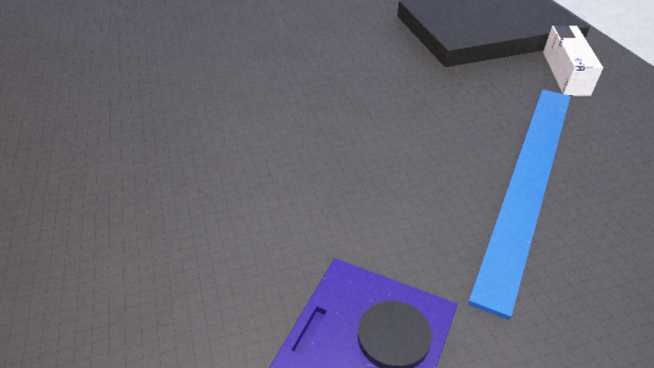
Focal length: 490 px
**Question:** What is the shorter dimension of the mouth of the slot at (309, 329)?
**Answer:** 7 millimetres.

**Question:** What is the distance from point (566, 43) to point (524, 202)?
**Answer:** 227 millimetres.

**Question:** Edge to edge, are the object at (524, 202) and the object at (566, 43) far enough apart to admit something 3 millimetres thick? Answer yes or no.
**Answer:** Yes.

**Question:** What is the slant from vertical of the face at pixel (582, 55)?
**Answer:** 90 deg.

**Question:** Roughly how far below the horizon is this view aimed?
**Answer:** 43 deg.

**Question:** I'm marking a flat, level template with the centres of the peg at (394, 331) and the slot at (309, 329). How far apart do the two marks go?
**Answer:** 48 millimetres.

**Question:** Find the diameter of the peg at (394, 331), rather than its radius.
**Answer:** 41 millimetres.

